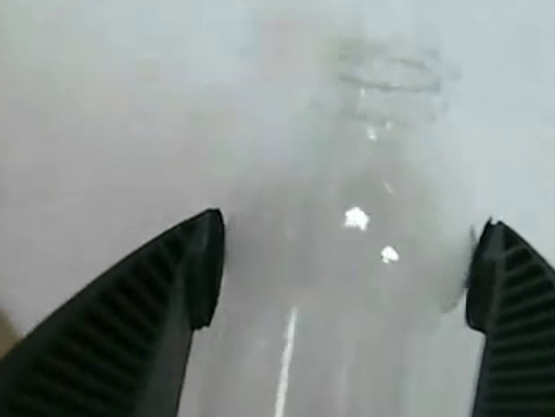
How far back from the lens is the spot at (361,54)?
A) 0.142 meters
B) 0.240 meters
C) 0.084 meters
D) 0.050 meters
A)

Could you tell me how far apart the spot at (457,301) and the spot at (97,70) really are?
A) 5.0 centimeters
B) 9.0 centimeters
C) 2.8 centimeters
B)

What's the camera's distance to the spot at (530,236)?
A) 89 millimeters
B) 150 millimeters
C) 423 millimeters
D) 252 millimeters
B)

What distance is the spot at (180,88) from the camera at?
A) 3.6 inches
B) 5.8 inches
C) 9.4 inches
B)

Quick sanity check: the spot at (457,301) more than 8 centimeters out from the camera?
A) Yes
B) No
A)

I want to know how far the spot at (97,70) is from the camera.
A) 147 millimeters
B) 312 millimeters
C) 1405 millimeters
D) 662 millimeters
A)

